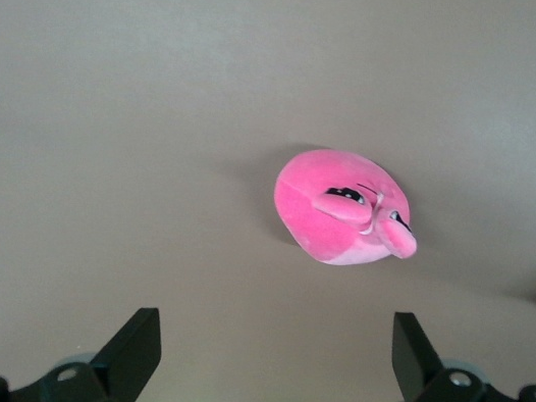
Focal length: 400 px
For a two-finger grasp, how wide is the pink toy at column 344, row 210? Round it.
It measures about 17cm.
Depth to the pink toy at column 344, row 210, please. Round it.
The pink toy at column 344, row 210 sits about 42cm away.
